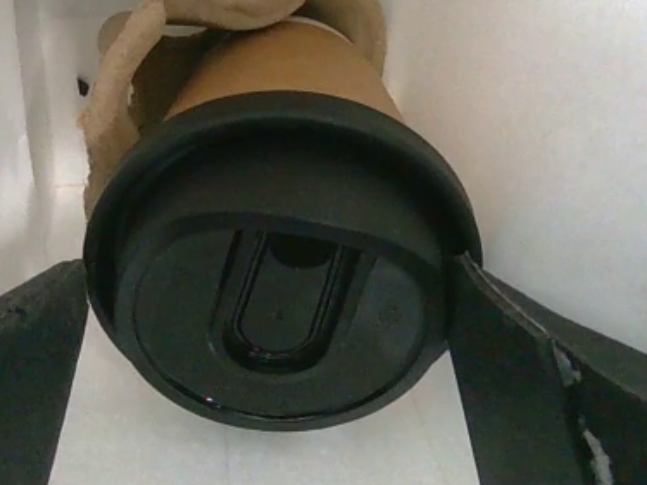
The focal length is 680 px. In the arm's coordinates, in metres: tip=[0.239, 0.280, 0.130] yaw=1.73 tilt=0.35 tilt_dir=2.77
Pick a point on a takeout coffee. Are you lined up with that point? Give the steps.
Takeout coffee: at (271, 69)
Spot straight below the gripper: (265, 275)
Gap right in the image: about 0.007 m
Gap up in the image: about 0.036 m
Image right, in the arm's axes = (cos(yaw), sin(yaw)) = (cos(1.73), sin(1.73)) = (-0.159, 0.987)
Image up, in the arm's axes = (-sin(yaw), cos(yaw)) = (-0.987, -0.159)
Move = gap right * image right + gap up * image up = 0.007 * (-0.159, 0.987) + 0.036 * (-0.987, -0.159) = (-0.037, 0.001) m
Target = tip + move = (0.239, 0.280) + (-0.037, 0.001) = (0.202, 0.281) m
Length of the move = sqrt((-0.037)^2 + 0.001^2) = 0.037 m
Lined up (within 0.02 m)? 0.037 >= 0.02, so no
